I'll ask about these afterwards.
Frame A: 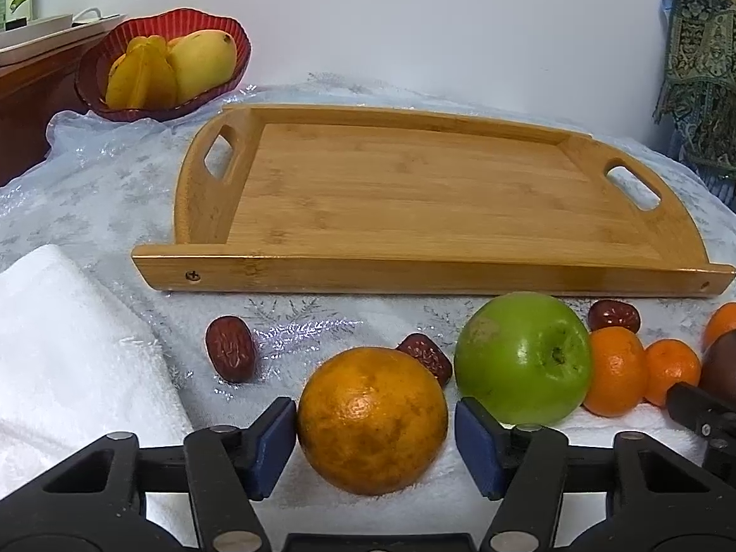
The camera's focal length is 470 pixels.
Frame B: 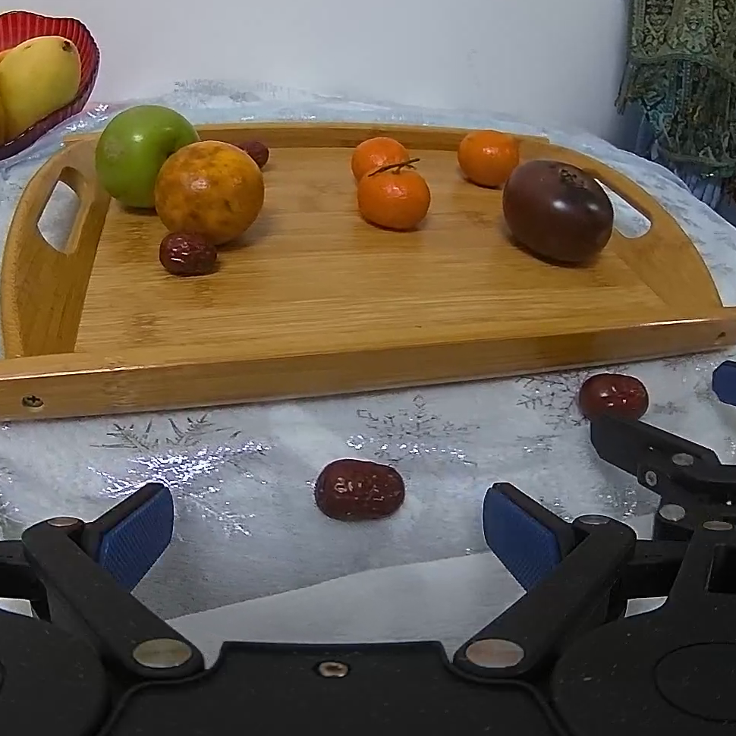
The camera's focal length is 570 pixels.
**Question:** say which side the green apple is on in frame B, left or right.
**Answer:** Left.

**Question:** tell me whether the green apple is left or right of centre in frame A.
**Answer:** Right.

